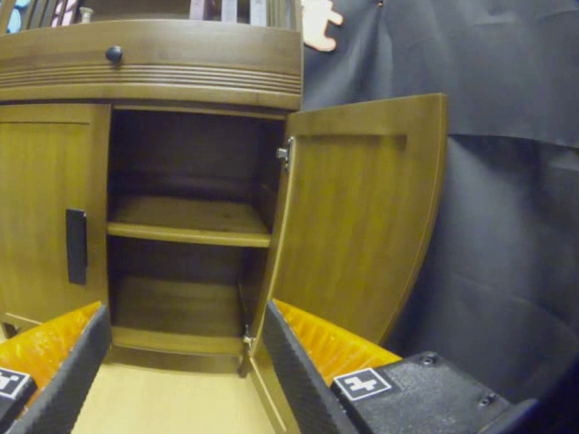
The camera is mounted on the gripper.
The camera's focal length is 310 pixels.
Input: what is distance of the spot at pixel (324, 90) to the camera
(in mm) Digits only.
Output: 856
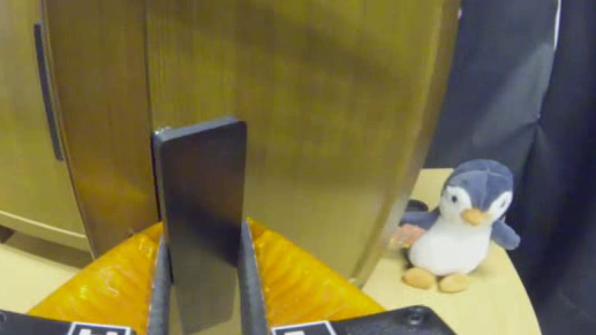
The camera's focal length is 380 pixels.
Input: what is distance of the spot at pixel (201, 248) to the camera
(in mm) Digits only.
Output: 123
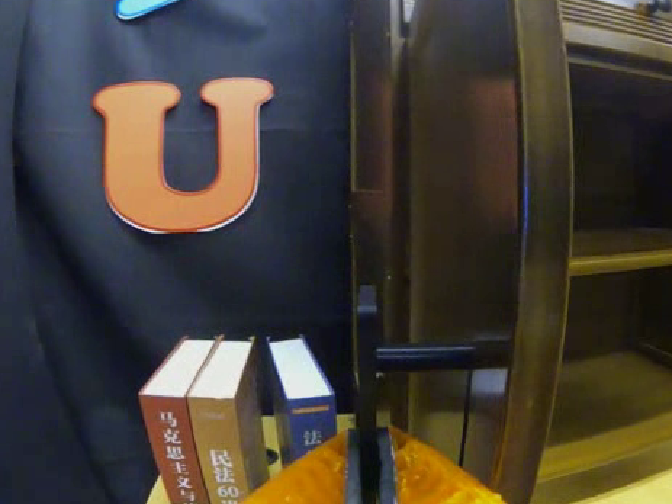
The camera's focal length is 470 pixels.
Input: what is distance of the spot at pixel (224, 493) to the camera
(in mm) Digits only.
Output: 341
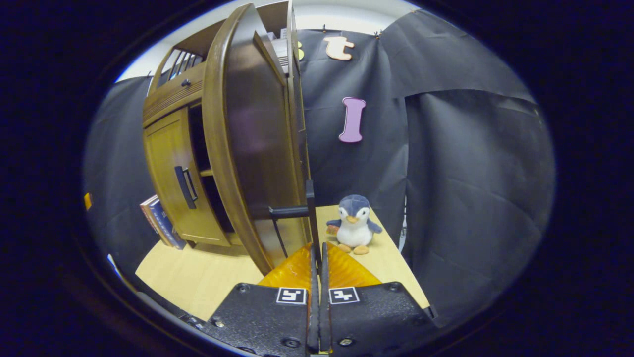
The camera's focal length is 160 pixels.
Input: what is distance of the spot at pixel (261, 120) to the camera
(in mm) Digits only.
Output: 124
